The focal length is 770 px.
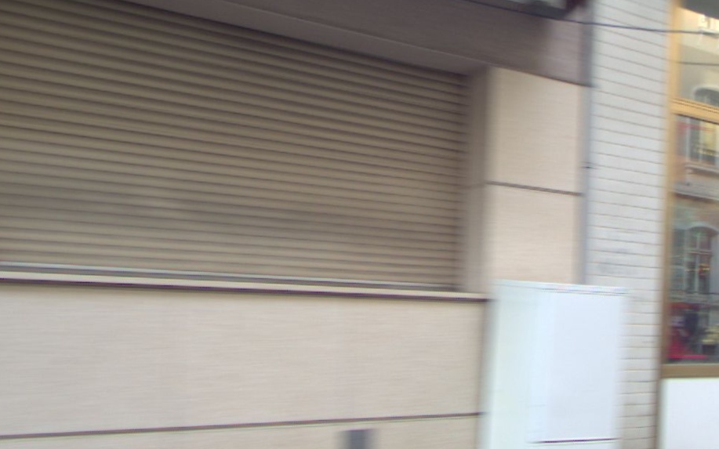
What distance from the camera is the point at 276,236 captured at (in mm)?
4367

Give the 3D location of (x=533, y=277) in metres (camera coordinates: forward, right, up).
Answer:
(4.43, 1.01, -0.30)

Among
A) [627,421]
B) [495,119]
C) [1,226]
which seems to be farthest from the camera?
[627,421]

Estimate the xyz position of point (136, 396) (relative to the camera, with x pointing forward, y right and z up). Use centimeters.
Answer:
(368, -106, -79)

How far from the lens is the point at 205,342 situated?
3.85m

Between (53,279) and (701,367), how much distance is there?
4.52m

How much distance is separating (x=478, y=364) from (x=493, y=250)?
0.67m

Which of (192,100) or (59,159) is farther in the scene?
(192,100)

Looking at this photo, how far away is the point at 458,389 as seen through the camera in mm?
4516

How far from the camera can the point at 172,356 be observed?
377 centimetres

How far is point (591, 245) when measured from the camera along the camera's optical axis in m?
5.20

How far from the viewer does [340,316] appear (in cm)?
417

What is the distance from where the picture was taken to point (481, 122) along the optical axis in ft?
15.7

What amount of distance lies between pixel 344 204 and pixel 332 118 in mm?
474

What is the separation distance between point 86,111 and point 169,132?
0.40 m

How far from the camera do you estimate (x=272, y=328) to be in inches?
157

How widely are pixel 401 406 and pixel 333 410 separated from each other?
1.40 feet

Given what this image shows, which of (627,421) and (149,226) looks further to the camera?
(627,421)

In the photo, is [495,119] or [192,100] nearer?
[192,100]

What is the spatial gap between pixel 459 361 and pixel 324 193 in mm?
1244

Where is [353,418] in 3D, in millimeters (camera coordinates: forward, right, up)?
(4176, -35, -1025)

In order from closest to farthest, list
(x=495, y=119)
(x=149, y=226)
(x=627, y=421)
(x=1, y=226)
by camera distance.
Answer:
(x=1, y=226)
(x=149, y=226)
(x=495, y=119)
(x=627, y=421)

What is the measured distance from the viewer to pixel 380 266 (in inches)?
183
